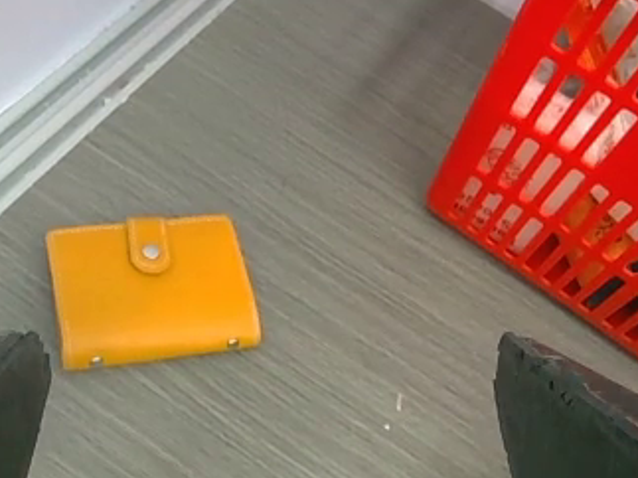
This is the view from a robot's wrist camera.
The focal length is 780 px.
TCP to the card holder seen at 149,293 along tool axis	162 millimeters
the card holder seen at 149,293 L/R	Left
